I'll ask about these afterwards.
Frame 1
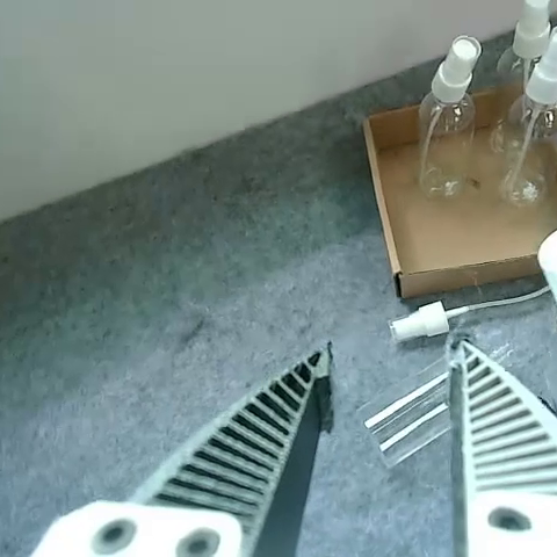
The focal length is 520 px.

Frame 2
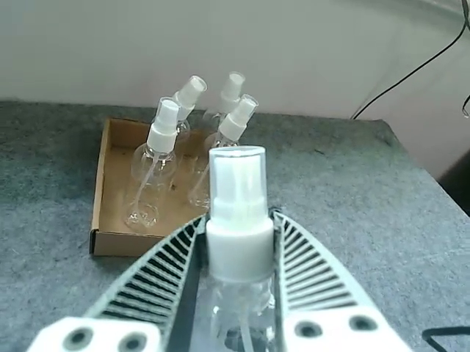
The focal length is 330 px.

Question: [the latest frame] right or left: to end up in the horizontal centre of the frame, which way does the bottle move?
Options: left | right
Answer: right

